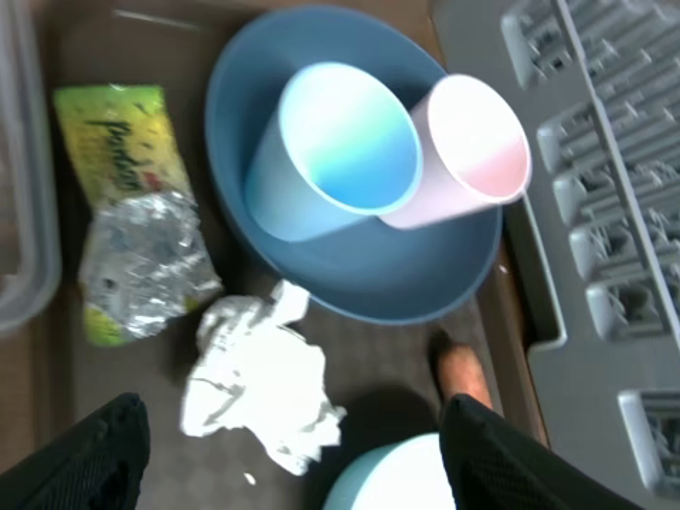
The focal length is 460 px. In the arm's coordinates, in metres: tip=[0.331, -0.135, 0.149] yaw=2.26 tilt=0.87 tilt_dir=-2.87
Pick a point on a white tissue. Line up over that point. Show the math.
White tissue: at (255, 380)
Where the gripper would land: (153, 411)
Offset right in the image: about 0.039 m
Offset up in the image: about 0.014 m
Image right, in the arm's axes = (cos(yaw), sin(yaw)) = (cos(2.26), sin(2.26)) = (-0.636, 0.772)
Image up, in the arm's axes = (-sin(yaw), cos(yaw)) = (-0.772, -0.636)
Move = offset right * image right + offset up * image up = 0.039 * (-0.636, 0.772) + 0.014 * (-0.772, -0.636) = (-0.036, 0.021) m
New position = tip + move = (0.331, -0.135) + (-0.036, 0.021) = (0.295, -0.114) m
Length of the move = sqrt((-0.036)^2 + 0.021^2) = 0.042 m
Already lined up (within 0.02 m)? 0.042 >= 0.02, so no
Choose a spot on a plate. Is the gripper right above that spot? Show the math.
Plate: at (391, 275)
Where the gripper would land: (153, 411)
Offset right in the image: about 0.140 m
Offset up in the image: about 0.084 m
Image right, in the arm's axes = (cos(yaw), sin(yaw)) = (cos(2.26), sin(2.26)) = (-0.636, 0.772)
Image up, in the arm's axes = (-sin(yaw), cos(yaw)) = (-0.772, -0.636)
Move = offset right * image right + offset up * image up = 0.140 * (-0.636, 0.772) + 0.084 * (-0.772, -0.636) = (-0.154, 0.055) m
New position = tip + move = (0.331, -0.135) + (-0.154, 0.055) = (0.177, -0.080) m
Length of the move = sqrt((-0.154)^2 + 0.055^2) = 0.164 m
Lined up (within 0.02 m)? 0.164 >= 0.02, so no
